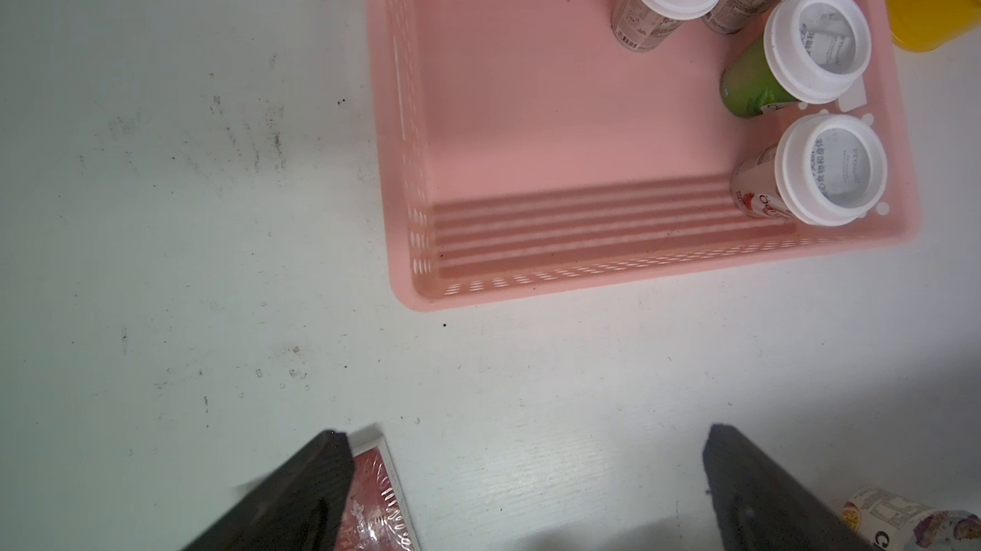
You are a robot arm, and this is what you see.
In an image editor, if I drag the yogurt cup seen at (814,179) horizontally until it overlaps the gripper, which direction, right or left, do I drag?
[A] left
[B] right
[A] left
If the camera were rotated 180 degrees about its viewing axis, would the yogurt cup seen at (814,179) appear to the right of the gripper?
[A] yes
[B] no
[B] no
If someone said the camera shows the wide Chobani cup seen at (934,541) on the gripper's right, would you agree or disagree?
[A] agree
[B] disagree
[A] agree
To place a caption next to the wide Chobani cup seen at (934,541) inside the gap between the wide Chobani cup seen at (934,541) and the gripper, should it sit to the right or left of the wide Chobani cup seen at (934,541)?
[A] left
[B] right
[A] left
